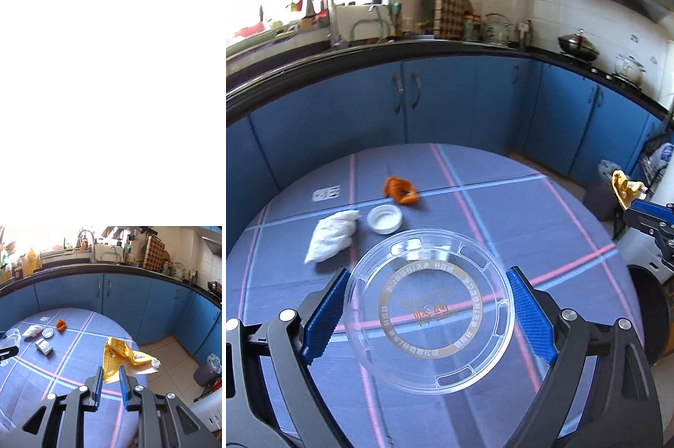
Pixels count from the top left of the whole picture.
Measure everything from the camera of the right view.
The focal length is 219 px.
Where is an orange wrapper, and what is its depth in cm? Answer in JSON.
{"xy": [401, 194], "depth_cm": 29.4}
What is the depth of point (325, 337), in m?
0.07
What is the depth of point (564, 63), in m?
0.86
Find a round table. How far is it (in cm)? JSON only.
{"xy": [553, 243], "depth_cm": 24.6}
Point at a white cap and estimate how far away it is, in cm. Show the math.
Pixel: (385, 218)
Opposite edges: (368, 224), (402, 214)
Apparent size = √((402 − 368)² + (224 − 214)²) = 35 px
True size ≈ 4.4 cm
Depth = focal length × true size / apparent size = 219 × 4.4 / 35 = 27.5 cm
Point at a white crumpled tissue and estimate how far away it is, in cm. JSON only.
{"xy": [332, 236], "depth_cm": 22.4}
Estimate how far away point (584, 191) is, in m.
1.24
